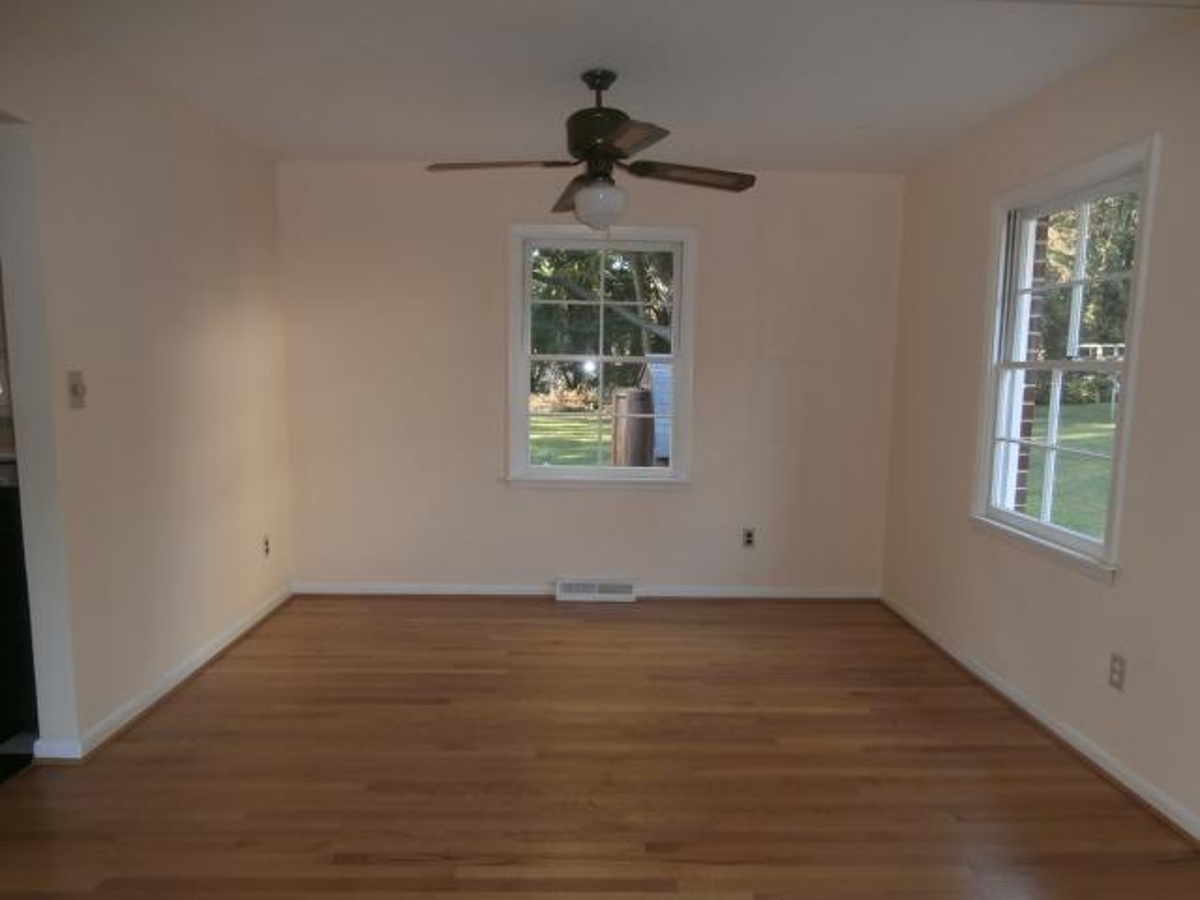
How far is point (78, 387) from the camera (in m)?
2.400
